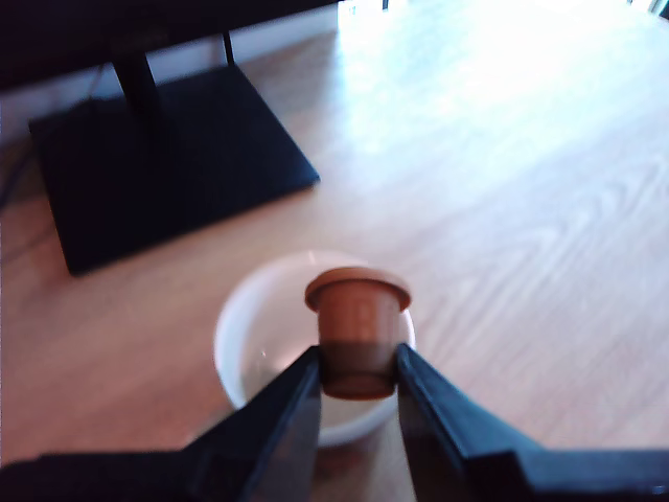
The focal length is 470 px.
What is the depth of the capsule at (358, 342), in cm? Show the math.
Actual size: about 3.3 cm
Edges: (358, 268), (358, 400)
Size in the image = 400 - 268 = 132 px
Depth = focal length * actual size / size in the image = 470 * 3.3 / 132 = 11.8 cm
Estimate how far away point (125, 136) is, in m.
0.408
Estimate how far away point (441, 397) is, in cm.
9.7
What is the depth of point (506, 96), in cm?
44.9
